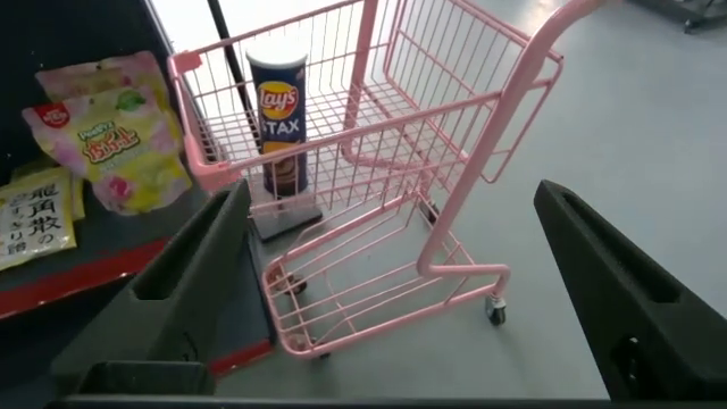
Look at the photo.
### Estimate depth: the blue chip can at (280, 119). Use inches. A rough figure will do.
I'd say 17 in.

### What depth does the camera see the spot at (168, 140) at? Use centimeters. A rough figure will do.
Roughly 60 cm from the viewpoint.

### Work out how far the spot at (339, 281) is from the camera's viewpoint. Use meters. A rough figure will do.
It's roughly 1.10 m from the lens.

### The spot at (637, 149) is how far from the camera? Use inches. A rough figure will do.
Close to 61 in.

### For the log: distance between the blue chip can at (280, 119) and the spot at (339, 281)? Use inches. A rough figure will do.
~29 in

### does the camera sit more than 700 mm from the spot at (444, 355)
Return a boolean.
true

